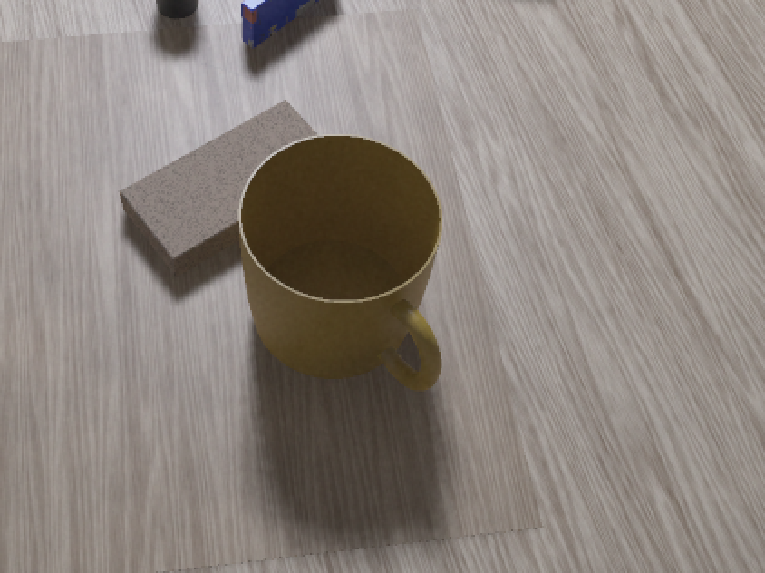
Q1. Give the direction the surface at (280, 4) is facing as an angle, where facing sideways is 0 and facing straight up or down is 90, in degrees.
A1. 1

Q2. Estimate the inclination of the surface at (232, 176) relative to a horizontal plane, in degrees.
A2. 0

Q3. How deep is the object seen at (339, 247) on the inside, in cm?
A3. 8.9

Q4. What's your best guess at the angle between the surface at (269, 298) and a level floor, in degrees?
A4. 89

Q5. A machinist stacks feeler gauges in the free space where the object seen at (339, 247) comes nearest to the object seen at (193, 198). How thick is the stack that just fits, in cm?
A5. 2.1

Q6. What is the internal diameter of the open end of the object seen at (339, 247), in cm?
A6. 9.6

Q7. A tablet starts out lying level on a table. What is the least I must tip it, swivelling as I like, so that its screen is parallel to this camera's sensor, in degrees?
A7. 31

